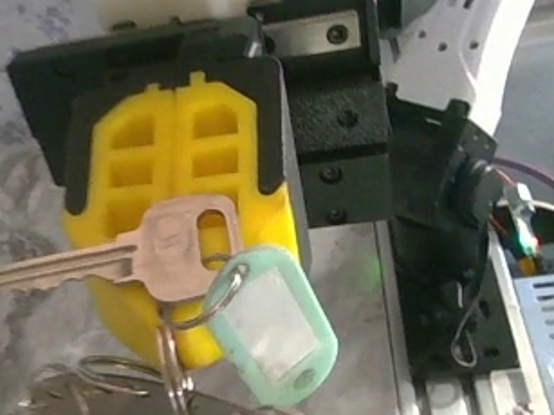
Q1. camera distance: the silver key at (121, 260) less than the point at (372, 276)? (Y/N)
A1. Y.

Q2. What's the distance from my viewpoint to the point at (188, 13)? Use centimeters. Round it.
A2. Approx. 20 cm.

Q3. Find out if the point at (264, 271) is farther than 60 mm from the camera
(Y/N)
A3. Y.

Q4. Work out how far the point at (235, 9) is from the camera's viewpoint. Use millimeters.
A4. Approx. 201 mm.

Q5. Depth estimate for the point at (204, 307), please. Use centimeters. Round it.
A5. Approx. 13 cm.

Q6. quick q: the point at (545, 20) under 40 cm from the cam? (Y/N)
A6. N.

